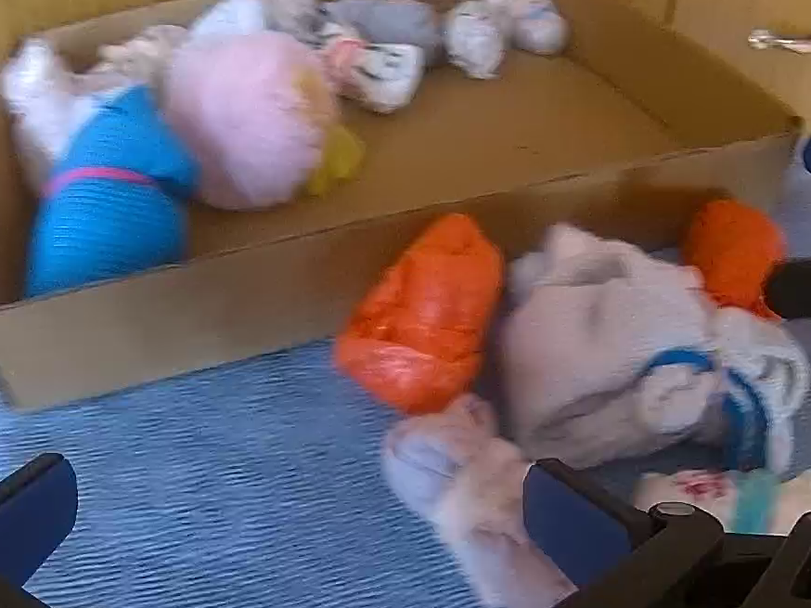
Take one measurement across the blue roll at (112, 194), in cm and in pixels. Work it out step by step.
True size: about 4.5 cm
Edge pixels: (51, 185), (187, 207)
Apparent size = sqrt((187 - 51)^2 + (207 - 185)^2) = 138 px
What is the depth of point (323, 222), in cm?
25.4
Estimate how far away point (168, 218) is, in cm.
21.2
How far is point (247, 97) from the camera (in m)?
0.232
